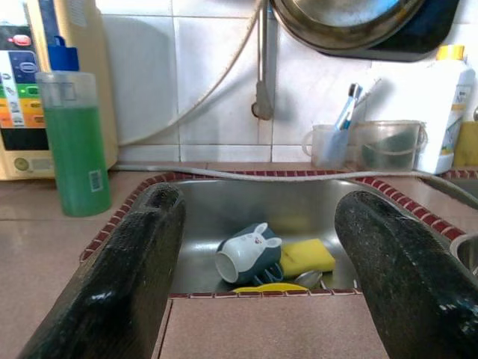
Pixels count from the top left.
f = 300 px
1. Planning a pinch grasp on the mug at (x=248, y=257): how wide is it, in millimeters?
roughly 113 mm
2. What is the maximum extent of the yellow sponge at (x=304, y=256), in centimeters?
roughly 9.2 cm
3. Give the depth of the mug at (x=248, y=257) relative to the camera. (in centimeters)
roughly 47.7 cm
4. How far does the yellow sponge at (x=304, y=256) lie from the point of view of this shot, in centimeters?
roughly 53.6 cm
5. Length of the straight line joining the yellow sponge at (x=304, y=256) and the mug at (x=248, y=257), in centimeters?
roughly 11.9 cm
